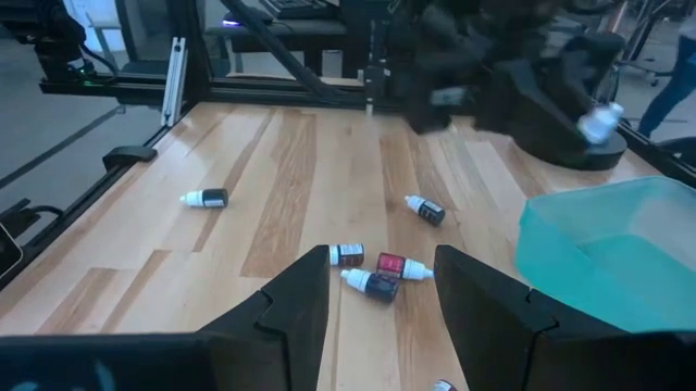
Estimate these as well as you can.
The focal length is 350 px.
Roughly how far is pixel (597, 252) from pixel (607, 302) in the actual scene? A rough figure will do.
Around 14 centimetres.
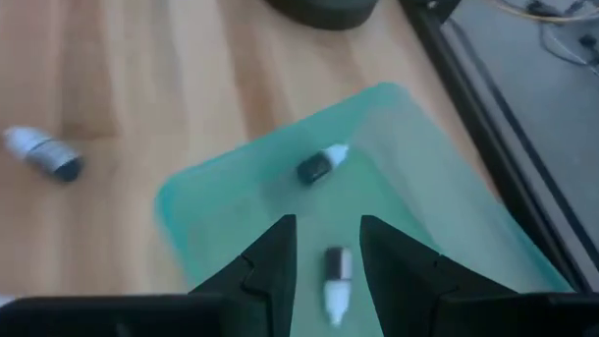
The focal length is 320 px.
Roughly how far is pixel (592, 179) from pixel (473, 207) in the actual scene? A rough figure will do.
Around 192 centimetres.
